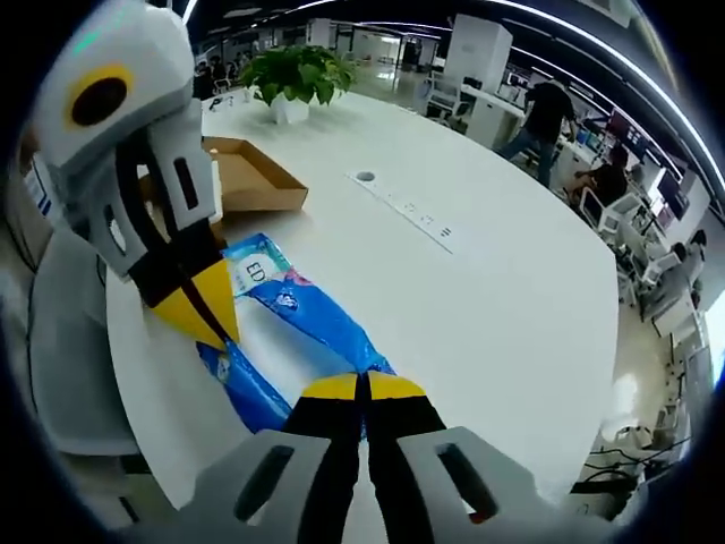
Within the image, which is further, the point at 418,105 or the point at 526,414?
the point at 418,105

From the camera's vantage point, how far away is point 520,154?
2.151 metres

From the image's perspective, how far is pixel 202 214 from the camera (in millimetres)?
91

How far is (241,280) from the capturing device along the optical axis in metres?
0.263

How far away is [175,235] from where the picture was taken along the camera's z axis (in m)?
0.085

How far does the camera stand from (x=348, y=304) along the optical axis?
30.3 cm

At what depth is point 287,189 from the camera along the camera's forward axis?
1.084 ft

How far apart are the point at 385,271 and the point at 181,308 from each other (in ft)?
0.916

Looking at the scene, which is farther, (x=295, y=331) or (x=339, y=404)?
(x=295, y=331)

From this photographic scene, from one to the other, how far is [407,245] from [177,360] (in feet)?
1.250

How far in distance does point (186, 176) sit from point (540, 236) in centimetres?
62.4

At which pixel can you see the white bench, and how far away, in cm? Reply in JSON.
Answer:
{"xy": [499, 261], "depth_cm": 38.0}

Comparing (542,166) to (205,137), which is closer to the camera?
(205,137)

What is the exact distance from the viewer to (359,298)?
1.018 ft

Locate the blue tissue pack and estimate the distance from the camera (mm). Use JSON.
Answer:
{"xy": [300, 323], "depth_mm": 136}

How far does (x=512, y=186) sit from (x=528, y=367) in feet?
1.763

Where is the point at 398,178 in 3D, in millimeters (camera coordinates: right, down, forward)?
(77, -199, 501)

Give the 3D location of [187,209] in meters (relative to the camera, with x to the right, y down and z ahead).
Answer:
(-0.081, -0.027, 0.086)

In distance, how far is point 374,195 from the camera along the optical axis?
0.451 m
